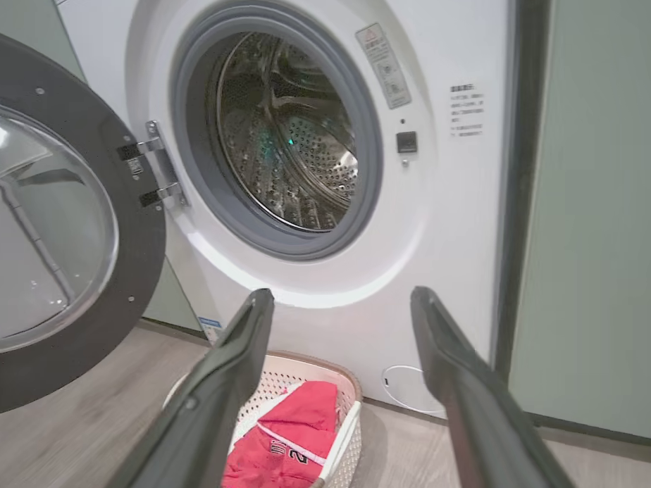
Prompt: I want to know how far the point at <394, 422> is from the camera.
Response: 625 mm.

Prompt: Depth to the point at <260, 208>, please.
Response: 665 mm.

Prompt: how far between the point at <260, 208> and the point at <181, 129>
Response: 184 mm.

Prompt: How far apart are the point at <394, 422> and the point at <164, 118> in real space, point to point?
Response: 661 mm.

